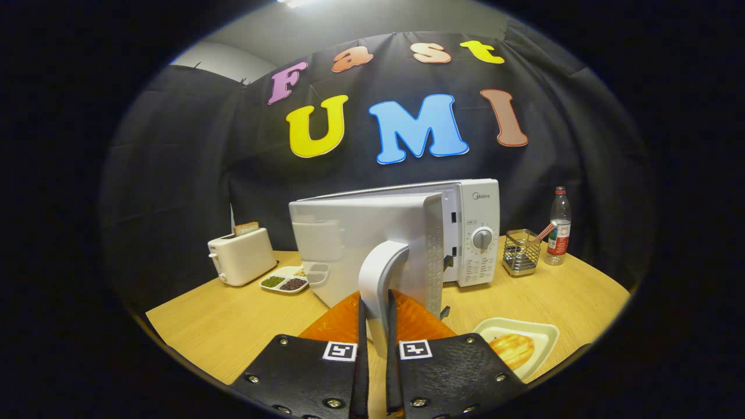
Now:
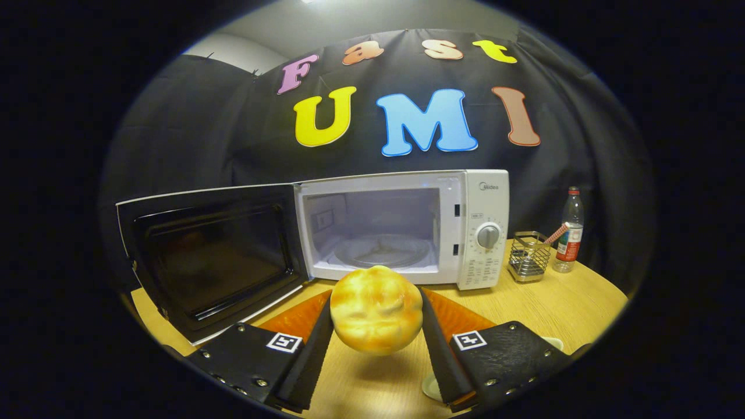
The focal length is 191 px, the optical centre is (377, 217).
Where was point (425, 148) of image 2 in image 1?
[418, 154]
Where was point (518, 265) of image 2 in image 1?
[511, 261]
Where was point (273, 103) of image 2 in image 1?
[265, 114]
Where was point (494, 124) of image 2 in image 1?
[483, 127]
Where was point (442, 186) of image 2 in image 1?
[439, 197]
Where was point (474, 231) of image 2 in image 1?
[470, 236]
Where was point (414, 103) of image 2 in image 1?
[405, 110]
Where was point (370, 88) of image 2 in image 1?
[361, 96]
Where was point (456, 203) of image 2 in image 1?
[452, 211]
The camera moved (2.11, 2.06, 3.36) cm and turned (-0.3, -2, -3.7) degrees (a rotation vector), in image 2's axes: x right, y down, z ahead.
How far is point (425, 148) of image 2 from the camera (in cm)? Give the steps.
Same point in image 1: (418, 154)
Lens distortion: too large to triangulate
Depth by eye: about 58.8 cm
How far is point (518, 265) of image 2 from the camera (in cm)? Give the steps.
Same point in image 1: (511, 261)
Lens distortion: too large to triangulate
Depth by eye: about 30.8 cm
